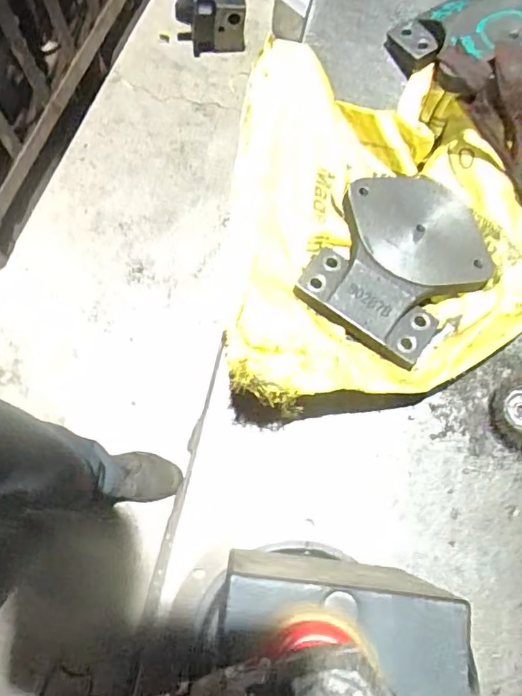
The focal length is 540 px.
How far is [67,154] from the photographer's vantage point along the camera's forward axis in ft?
4.745

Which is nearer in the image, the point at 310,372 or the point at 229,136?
the point at 310,372

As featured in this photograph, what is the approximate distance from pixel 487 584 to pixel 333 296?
310 mm

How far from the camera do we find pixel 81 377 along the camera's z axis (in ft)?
4.211

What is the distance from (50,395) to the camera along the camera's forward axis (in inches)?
50.06

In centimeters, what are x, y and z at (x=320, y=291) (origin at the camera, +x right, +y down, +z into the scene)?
(6.1, -5.8, 55.8)

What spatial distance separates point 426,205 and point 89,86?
127.7 centimetres

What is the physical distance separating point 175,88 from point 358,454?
1365 mm

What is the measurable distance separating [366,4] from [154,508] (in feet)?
3.389

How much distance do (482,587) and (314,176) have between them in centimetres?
44.0

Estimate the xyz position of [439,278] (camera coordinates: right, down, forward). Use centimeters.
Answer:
(17.9, -7.0, 54.3)

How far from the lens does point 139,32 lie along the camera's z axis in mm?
1683

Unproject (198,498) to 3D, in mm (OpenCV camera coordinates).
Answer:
(-61, 147, 530)

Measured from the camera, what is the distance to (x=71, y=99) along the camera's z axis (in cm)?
139.2

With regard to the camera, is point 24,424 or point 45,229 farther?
point 45,229

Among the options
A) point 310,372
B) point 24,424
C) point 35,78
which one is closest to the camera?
point 310,372

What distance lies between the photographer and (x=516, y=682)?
19.29 inches

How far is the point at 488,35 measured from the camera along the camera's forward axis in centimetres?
57.2

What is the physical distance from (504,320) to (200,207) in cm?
99.3

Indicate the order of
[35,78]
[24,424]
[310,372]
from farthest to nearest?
[35,78], [24,424], [310,372]

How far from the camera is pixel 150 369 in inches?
50.45

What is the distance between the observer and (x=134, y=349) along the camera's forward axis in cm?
130.0

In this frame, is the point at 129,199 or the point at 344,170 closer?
the point at 344,170
